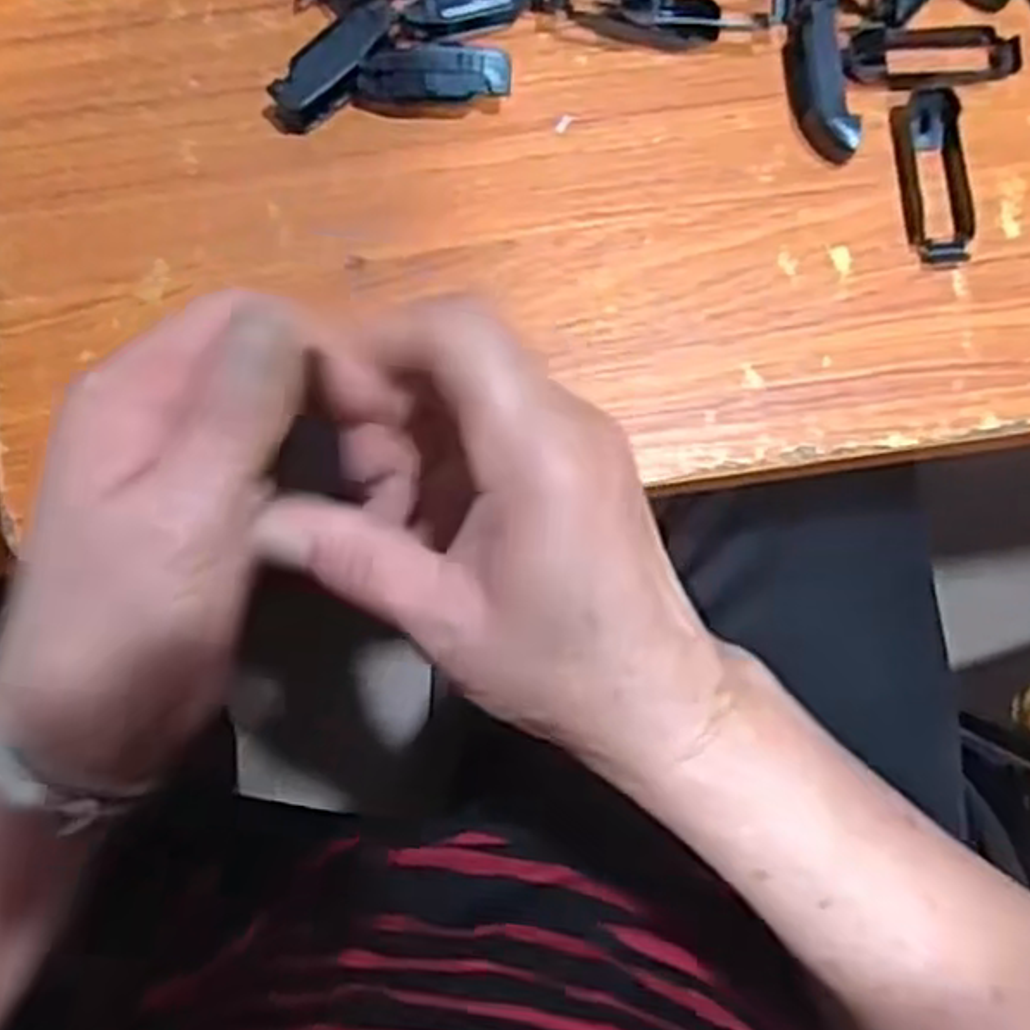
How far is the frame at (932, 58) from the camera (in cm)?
37.0
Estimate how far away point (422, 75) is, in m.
0.36
